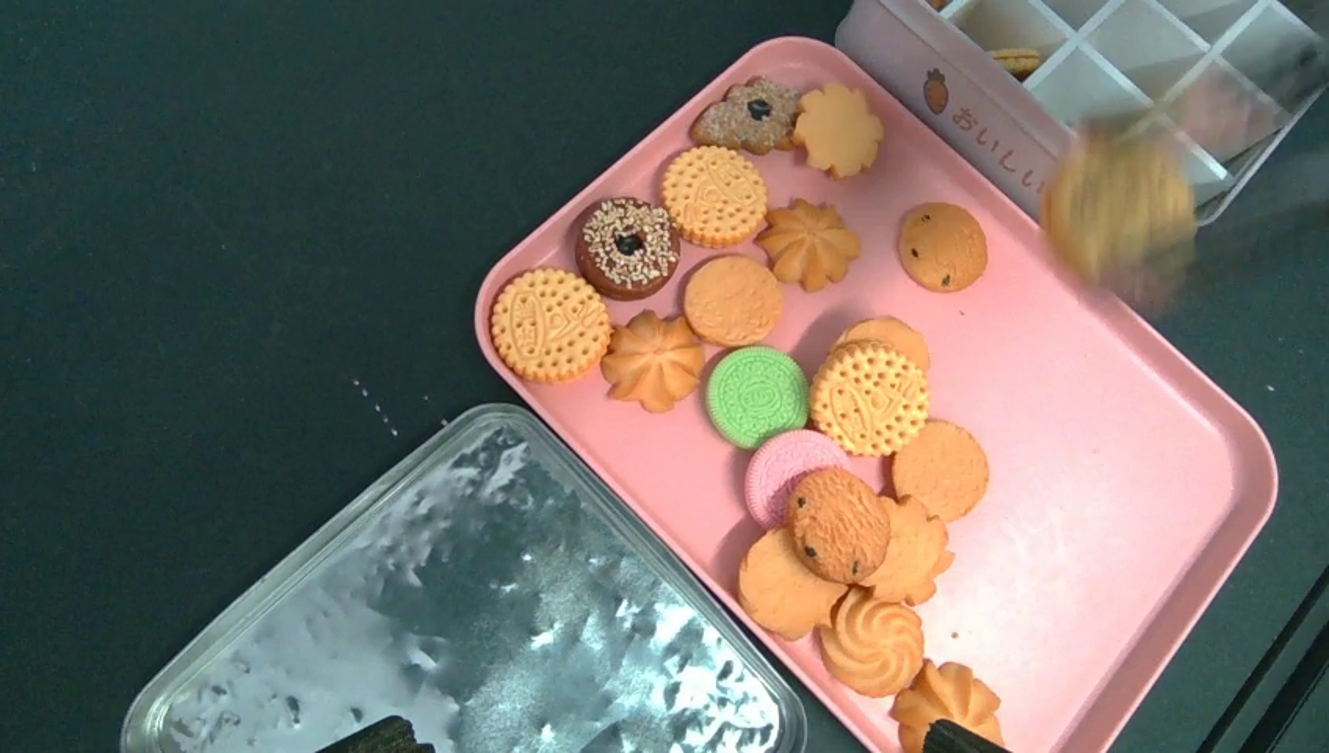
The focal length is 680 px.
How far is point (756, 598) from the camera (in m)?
0.257
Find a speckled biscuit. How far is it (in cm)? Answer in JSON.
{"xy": [837, 513], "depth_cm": 25.9}
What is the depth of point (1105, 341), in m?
0.309
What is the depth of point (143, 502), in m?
0.263
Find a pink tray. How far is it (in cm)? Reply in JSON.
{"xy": [1105, 537], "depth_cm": 28.9}
